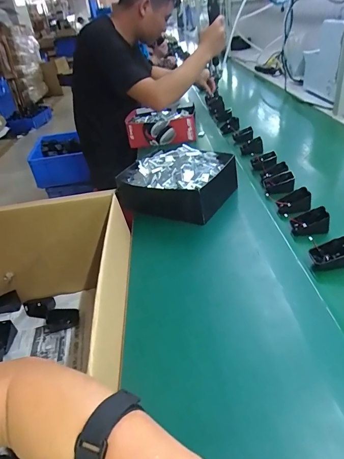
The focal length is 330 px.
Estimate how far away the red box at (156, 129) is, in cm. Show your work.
Endpoints: (126, 130), (195, 122)
Physical size ~ 25.5 cm
Size in pixels = sqrt((195 - 126)**2 + (130 - 122)**2) = 69 px
Distance from the camera = focal length * physical size / size in pixels = 330 * 25.5 / 69 = 122.0 cm
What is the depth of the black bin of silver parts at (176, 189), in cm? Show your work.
Endpoints: (120, 173), (231, 194)
Physical size ~ 26.5 cm
Size in pixels = sqrt((231 - 120)**2 + (194 - 173)**2) = 113 px
Distance from the camera = focal length * physical size / size in pixels = 330 * 26.5 / 113 = 77.4 cm
